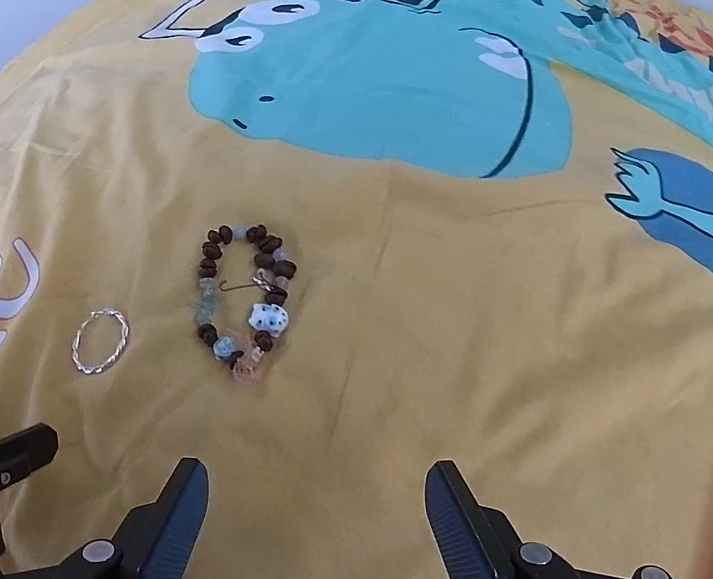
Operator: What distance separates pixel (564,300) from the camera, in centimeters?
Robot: 20.0 cm.
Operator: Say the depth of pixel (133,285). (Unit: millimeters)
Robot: 214 mm.
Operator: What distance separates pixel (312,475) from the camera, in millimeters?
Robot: 164 mm.
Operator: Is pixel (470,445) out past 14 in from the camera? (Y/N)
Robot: N.
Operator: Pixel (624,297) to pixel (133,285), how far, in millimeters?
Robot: 262 mm.
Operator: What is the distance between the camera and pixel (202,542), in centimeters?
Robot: 14.7 cm.
